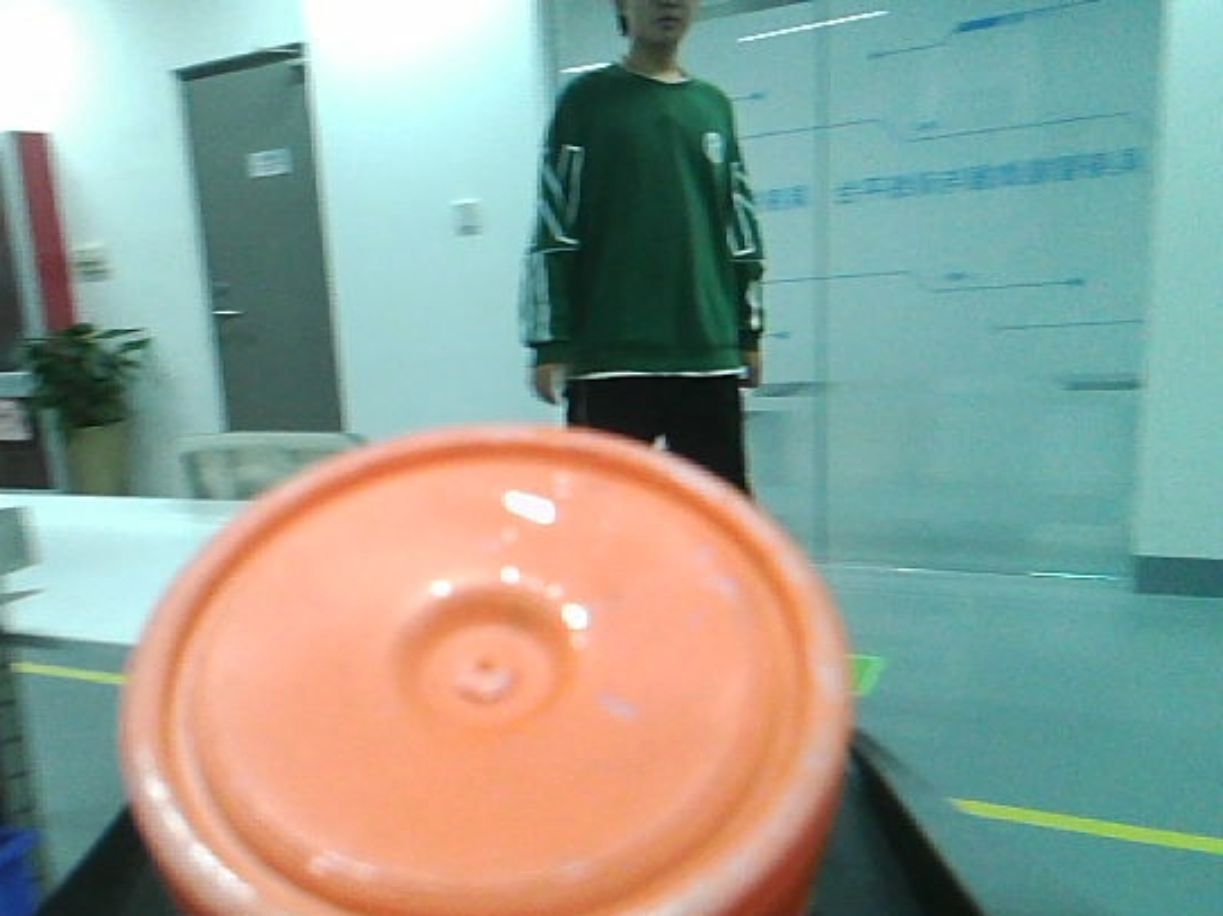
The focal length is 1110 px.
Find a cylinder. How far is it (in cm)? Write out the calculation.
Position in the image: (488, 711)
Edges: (122, 754), (845, 754)
Span in pixels = 845 - 122 = 723 px
Actual span: about 5.0 cm
Distance = focal length * actual span / span in pixels = 1110 * 5.0 / 723 = 7.7 cm
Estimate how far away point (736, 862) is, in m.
0.069
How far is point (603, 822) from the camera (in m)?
0.071
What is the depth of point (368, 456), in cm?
9.5
